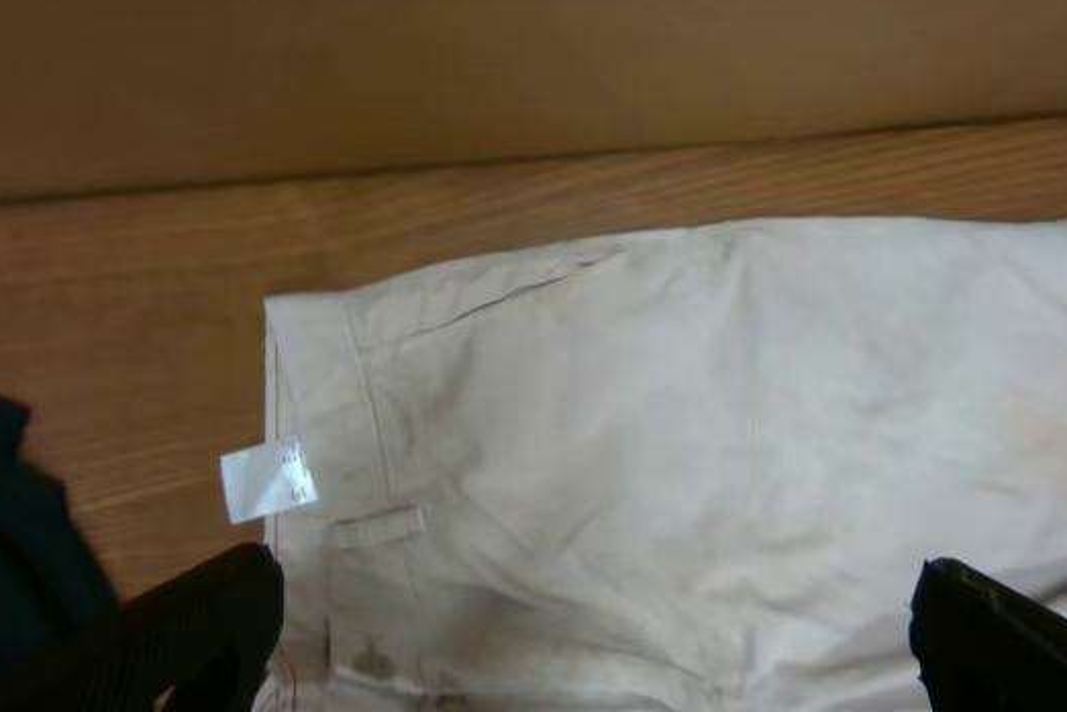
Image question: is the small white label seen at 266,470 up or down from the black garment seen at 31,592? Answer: up
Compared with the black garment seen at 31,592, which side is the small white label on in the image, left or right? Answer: right
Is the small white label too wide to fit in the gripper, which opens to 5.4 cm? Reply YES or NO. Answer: NO
